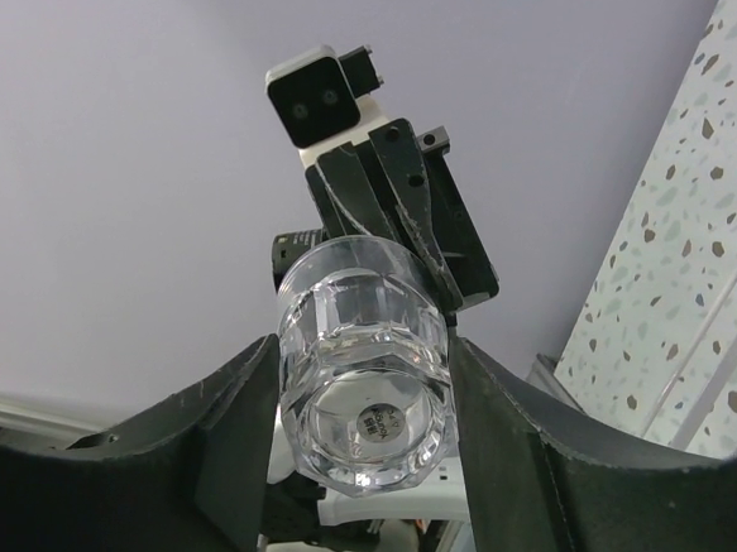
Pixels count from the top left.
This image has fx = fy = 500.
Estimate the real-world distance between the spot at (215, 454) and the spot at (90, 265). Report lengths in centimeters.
I get 73 cm.
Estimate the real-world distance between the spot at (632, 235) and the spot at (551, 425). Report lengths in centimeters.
I get 67 cm.
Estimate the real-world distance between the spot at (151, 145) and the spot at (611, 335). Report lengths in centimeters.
I get 66 cm.
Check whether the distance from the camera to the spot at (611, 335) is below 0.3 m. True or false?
False
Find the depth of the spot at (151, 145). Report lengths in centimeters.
67 cm.
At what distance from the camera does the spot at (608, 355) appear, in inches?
Around 25 in.
